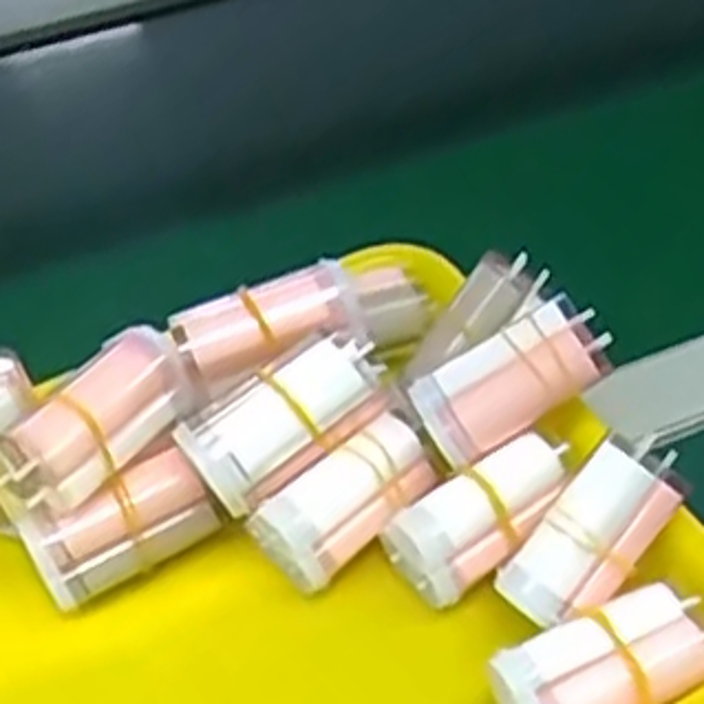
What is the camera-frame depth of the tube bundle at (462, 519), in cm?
43.5
